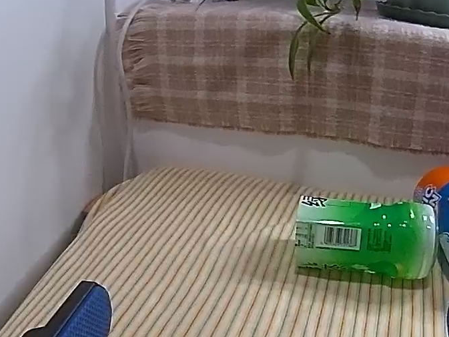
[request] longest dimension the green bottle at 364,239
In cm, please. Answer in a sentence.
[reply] Tip to tip, the green bottle at 364,239 measures about 11.4 cm.
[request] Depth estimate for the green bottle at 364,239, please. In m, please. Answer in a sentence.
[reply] The green bottle at 364,239 appears at a camera distance of 0.319 m.
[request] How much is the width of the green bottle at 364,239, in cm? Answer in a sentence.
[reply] The physical width of the green bottle at 364,239 comes out to 5.8 cm.
